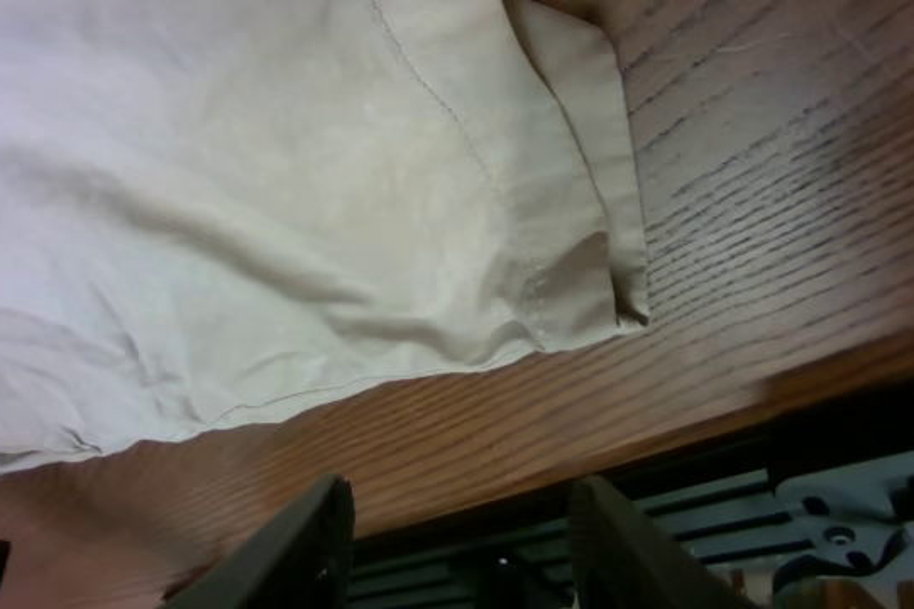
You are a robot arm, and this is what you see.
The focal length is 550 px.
To grab the cloth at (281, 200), do I steer left or right? Answer: left
Teleop check — nudging the hand 30 centimetres forward, would it still be short of the cloth? Answer: No.
